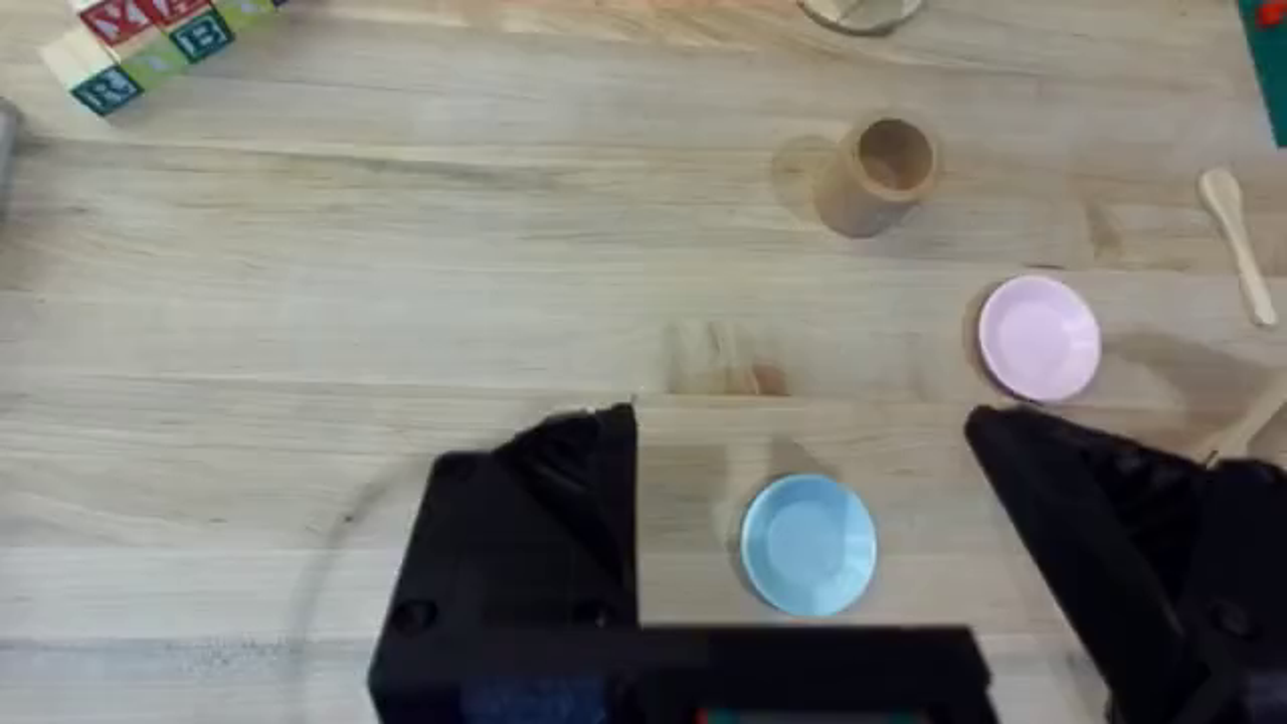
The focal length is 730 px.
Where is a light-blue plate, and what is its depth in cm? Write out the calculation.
Position in the image: (809, 544)
Edge pixels: (741, 545), (875, 545)
Apparent span = 875 - 741 = 134 px
Physical span ≈ 7.9 cm
Distance = focal length × physical span / apparent span = 730 × 7.9 / 134 = 43.0 cm
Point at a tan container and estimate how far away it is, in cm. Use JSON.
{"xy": [881, 175], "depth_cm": 44.4}
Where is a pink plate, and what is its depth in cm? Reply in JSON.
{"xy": [1038, 336], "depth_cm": 46.1}
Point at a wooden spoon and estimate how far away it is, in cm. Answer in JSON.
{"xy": [1237, 240], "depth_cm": 48.9}
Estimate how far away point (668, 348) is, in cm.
43.9
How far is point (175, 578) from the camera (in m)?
0.389
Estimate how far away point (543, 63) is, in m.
0.463
